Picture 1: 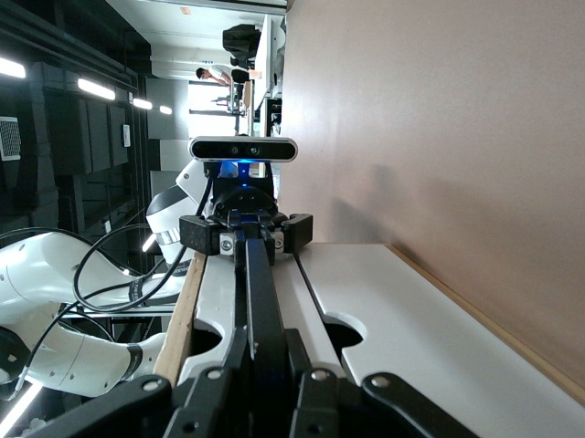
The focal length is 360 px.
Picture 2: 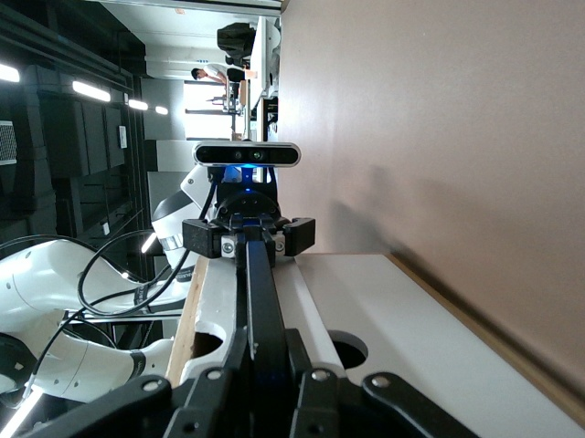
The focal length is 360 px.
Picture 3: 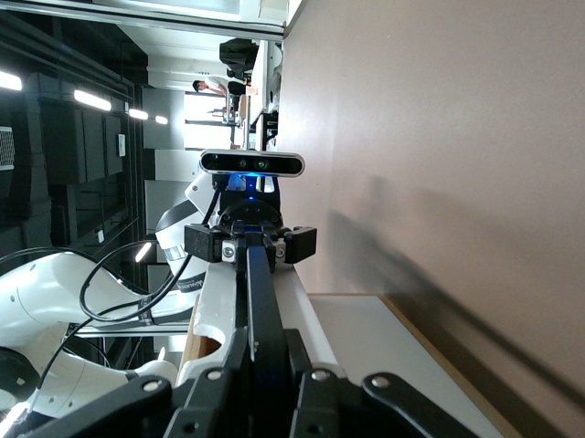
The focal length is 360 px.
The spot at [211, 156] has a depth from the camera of three hundred forty-nine millimetres.
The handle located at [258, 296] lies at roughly one hundred seventy-seven millimetres from the camera.
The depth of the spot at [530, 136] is two hundred two millimetres.
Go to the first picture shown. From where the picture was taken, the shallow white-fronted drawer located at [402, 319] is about two hundred seven millimetres away.
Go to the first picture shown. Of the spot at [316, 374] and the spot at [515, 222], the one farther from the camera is the spot at [515, 222].
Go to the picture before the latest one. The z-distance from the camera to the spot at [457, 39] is two hundred sixty-nine millimetres.
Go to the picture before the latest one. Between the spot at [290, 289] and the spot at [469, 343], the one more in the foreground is the spot at [469, 343].
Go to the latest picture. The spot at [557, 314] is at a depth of one hundred eighty-four millimetres.
